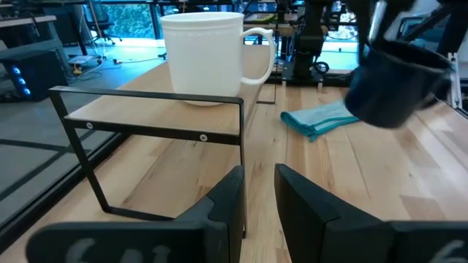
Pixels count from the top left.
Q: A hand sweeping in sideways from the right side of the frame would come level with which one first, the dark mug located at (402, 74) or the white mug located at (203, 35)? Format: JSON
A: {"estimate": "the dark mug"}
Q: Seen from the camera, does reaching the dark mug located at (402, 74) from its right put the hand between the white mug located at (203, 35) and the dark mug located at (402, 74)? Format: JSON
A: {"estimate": "no"}
